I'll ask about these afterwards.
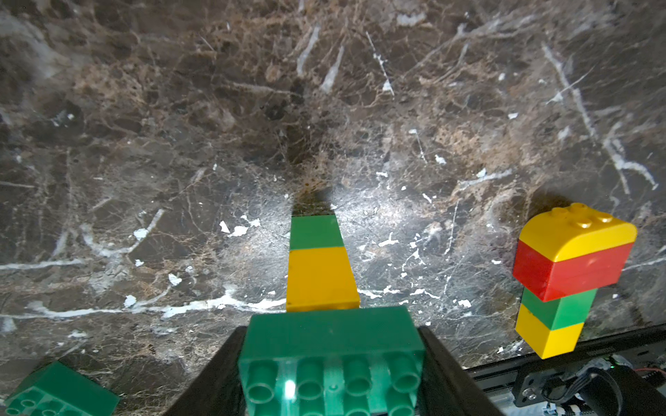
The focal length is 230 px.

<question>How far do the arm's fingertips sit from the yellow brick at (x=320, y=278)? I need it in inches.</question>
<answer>Around 1.0in</answer>
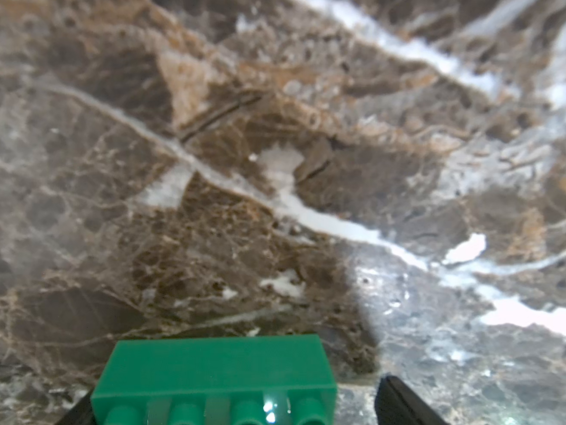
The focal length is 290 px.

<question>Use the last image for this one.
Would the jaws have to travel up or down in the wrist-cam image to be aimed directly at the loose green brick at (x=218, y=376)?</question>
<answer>Up</answer>
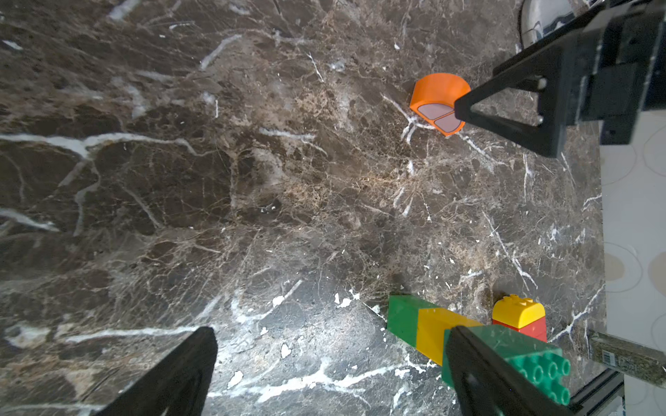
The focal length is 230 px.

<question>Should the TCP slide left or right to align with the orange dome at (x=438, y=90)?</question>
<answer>Right</answer>
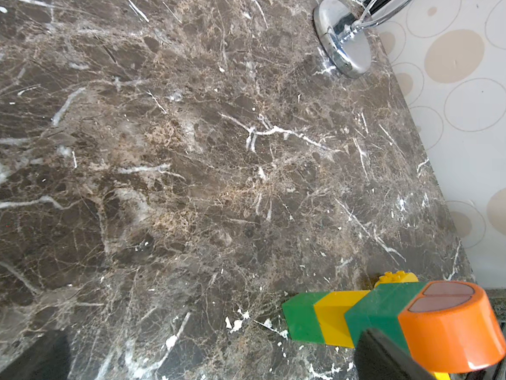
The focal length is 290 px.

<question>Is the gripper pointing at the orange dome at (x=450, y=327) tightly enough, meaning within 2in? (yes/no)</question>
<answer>No</answer>
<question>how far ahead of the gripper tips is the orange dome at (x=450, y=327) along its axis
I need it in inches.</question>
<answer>Around 2.0in</answer>
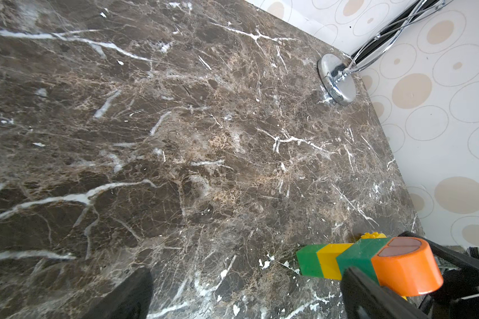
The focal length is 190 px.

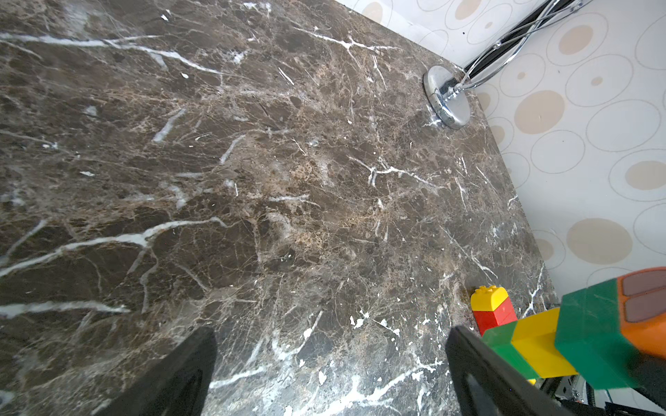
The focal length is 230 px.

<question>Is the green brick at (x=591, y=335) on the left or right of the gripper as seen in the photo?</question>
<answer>Right</answer>
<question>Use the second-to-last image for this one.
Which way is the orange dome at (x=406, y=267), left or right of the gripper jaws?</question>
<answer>Right</answer>
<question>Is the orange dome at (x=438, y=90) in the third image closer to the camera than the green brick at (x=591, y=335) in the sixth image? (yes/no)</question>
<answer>No</answer>
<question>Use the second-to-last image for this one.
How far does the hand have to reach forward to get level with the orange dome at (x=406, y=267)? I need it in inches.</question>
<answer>Around 2.1in</answer>
